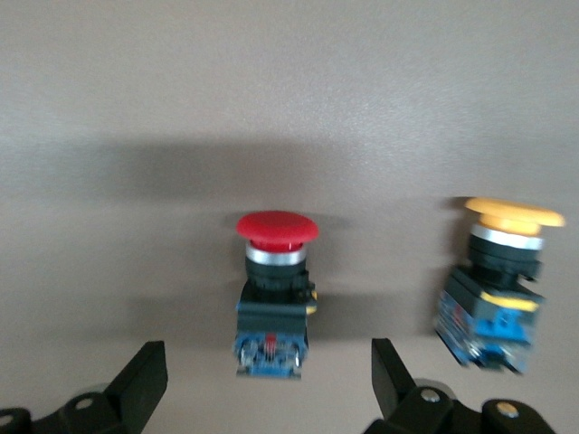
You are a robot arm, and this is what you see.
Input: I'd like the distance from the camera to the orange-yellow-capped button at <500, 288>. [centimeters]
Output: 15.4 cm
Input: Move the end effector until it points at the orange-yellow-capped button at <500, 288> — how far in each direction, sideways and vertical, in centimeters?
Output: Right: 10.3 cm, up: 3.0 cm
